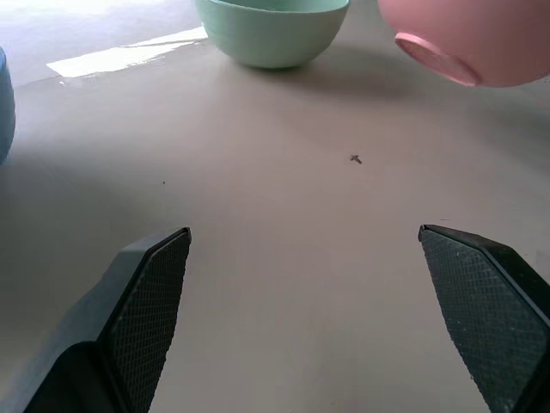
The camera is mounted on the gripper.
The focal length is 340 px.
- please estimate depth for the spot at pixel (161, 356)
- ~7.6 cm
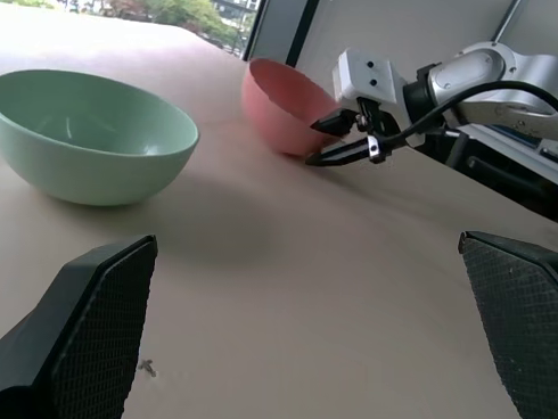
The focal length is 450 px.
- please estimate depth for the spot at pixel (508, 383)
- ~8.4 cm
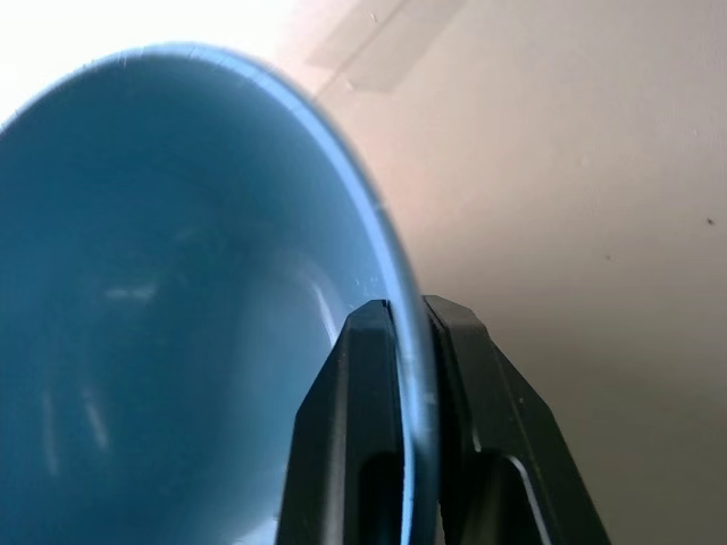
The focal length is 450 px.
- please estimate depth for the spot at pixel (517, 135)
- ~15.9 cm
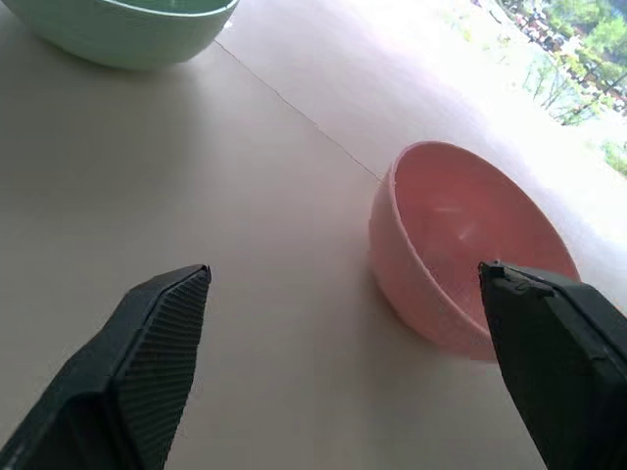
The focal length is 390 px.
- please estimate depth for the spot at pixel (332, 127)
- ~30.3 cm
